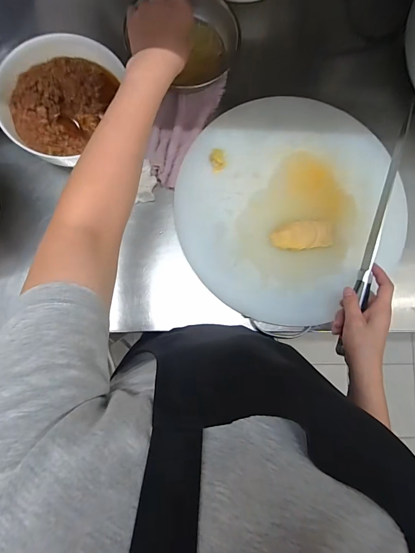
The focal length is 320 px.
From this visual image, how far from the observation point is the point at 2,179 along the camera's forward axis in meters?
0.52

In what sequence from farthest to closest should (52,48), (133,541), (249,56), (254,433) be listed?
(249,56) → (52,48) → (254,433) → (133,541)

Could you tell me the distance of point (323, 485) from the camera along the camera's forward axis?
7.97 inches

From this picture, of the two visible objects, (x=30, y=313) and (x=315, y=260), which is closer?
(x=30, y=313)

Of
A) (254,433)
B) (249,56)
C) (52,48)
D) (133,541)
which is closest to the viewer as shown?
(133,541)

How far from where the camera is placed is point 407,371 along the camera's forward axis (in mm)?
1362

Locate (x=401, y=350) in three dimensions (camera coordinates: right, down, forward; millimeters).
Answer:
(832, 316, 1367)

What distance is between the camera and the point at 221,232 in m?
0.48

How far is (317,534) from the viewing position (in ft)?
0.57

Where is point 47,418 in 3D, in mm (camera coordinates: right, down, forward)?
(-81, 72, 162)

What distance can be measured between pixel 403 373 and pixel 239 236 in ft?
4.19

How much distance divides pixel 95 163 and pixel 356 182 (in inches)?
15.77

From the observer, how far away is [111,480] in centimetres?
15.4

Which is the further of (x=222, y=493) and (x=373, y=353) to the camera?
(x=373, y=353)

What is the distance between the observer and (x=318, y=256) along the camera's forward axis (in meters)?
0.49

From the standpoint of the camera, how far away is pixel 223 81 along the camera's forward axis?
532 mm

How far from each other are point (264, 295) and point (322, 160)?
0.782ft

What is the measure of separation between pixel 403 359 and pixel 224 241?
1.26 m

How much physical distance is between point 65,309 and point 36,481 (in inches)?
4.22

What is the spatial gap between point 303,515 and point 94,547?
11.4 cm

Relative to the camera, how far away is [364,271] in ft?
1.45

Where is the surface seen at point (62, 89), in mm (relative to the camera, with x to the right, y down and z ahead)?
(-215, -278, 466)

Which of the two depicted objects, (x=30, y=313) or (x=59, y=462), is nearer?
(x=59, y=462)
